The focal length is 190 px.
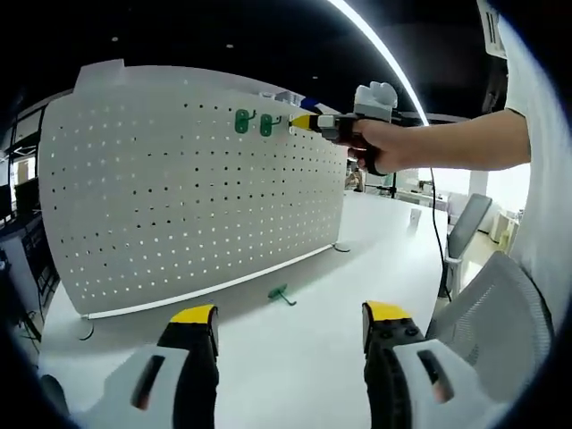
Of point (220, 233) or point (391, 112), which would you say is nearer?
point (391, 112)

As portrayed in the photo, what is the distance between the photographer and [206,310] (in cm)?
9.5

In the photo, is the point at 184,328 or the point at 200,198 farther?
the point at 200,198

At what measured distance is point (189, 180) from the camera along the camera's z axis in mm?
261

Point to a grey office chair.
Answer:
(487,295)

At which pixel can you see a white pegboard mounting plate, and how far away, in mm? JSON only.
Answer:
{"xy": [179, 197], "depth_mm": 257}

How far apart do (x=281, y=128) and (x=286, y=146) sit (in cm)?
3.9

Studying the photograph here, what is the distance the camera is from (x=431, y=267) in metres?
0.440

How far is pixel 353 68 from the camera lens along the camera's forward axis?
7.858 ft

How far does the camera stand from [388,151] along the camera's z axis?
9.57 inches

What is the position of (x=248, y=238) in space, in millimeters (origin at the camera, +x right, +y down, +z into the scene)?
(-79, 39, 365)

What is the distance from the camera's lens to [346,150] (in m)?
0.520

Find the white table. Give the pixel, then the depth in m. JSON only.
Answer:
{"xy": [295, 357], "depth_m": 0.208}

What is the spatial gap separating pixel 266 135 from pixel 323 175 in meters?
0.197

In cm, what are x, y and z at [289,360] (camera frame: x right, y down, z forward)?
(0.1, 19.3, 20.4)

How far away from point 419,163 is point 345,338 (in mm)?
285

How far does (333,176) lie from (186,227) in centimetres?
39.3

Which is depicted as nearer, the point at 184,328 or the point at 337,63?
the point at 184,328

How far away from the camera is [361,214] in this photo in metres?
1.020

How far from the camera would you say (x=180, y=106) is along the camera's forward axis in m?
0.215
